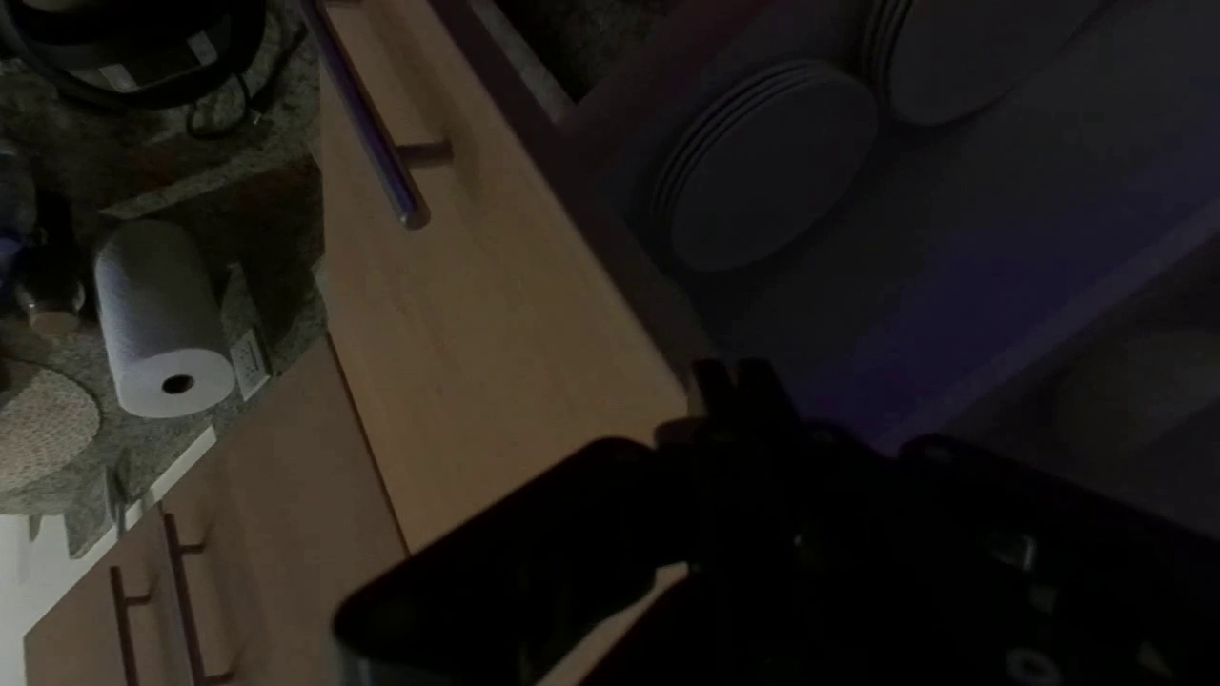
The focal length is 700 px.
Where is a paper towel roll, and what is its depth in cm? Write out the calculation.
Location: (158, 312)
Edges: (136, 222), (182, 415)
Span in the image = √((182 − 136)² + (415 − 222)²) = 198 px
True span ≈ 30.8 cm
Distance from the camera = focal length × true span / span in the image = 700 × 30.8 / 198 = 108.9 cm
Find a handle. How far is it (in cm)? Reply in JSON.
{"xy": [188, 615], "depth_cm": 62.7}
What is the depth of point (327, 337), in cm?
64.0
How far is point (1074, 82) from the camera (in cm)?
66.2
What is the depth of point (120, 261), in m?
1.047
